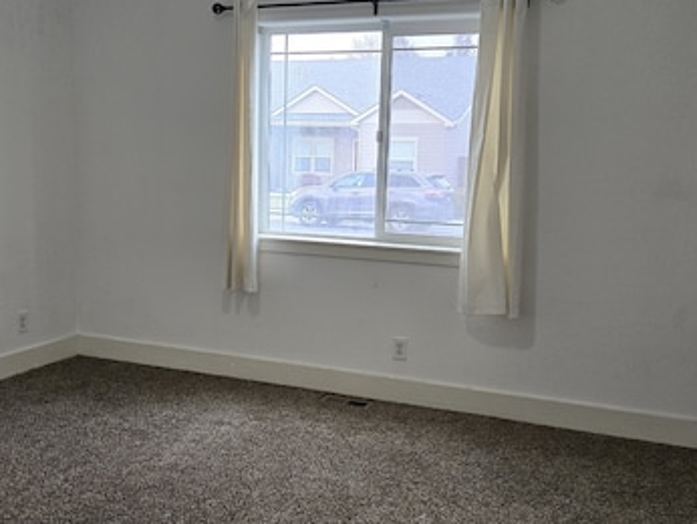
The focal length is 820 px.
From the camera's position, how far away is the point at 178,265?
4813 mm

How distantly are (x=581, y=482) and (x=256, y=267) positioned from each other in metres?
2.10

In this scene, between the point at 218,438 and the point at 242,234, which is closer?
the point at 218,438

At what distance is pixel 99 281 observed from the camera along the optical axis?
5.02 m

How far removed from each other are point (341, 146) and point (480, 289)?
3.58 ft

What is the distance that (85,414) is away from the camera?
3.97 metres

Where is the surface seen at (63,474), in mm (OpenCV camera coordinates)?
(-1152, 859, 3220)

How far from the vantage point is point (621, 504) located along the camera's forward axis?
10.4ft

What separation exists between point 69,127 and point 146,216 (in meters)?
0.74

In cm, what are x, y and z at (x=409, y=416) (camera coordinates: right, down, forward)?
(31, 78, 414)

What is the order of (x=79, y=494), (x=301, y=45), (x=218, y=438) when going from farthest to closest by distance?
(x=301, y=45), (x=218, y=438), (x=79, y=494)

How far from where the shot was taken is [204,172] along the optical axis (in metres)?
4.68

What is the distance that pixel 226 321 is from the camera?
4730mm

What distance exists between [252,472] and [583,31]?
246 cm

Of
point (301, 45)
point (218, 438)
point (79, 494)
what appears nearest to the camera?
point (79, 494)

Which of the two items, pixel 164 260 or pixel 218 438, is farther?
pixel 164 260

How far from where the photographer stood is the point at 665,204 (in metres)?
3.80

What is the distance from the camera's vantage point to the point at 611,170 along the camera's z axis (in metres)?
3.87

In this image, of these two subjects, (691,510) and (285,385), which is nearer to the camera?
(691,510)

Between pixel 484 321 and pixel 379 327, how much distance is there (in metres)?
0.57

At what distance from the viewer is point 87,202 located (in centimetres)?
500

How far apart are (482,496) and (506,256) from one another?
1.23 meters

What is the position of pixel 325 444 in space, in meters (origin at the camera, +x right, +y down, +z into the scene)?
(-0.11, 0.83, 3.68)
